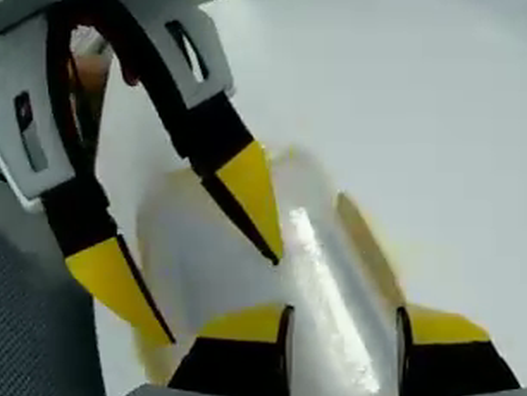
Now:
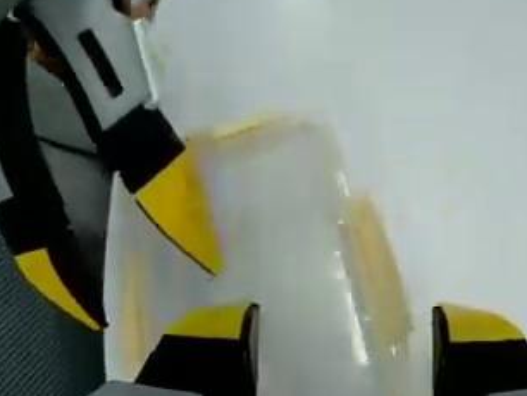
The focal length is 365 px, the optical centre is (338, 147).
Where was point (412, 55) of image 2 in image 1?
[370, 85]
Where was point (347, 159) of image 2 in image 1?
[325, 181]
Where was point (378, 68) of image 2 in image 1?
[341, 98]
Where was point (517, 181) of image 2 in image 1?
[481, 183]
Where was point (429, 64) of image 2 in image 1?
[387, 91]
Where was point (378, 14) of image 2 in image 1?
[333, 50]
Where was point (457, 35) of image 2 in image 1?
[408, 63]
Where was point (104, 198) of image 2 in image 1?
hidden
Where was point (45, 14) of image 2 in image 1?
moved
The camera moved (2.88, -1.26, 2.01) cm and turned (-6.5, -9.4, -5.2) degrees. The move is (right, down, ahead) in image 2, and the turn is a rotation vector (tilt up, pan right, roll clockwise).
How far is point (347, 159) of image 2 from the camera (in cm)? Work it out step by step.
Match in image 1: (325, 181)
Lens distortion: small
Corrected for the turn = (325, 181) rotated by (6.5, 9.4, 5.2) degrees = (384, 141)
Shift in x = 384 − 347 = 37 px
Pixels from centre = 384 − 338 = 46 px
Depth = (focal length × move right − pixels from centre × move ahead) ÷ shift = (365 × 2.88 − 46 × 2.01) ÷ 37 = (1051.2 − 92.46) ÷ 37 = 958.74 ÷ 37 = 25.9 cm
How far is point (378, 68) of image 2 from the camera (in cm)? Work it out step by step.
Match in image 1: (341, 98)
Lens distortion: small
Corrected for the turn = (341, 98) rotated by (6.5, 9.4, 5.2) degrees = (409, 57)
Shift in x = 409 − 378 = 31 px
Pixels from centre = 409 − 338 = 71 px
Depth = (focal length × move right − pixels from centre × move ahead) ÷ shift = (365 × 2.88 − 71 × 2.01) ÷ 31 = (1051.2 − 142.71) ÷ 31 = 908.49 ÷ 31 = 29.3 cm
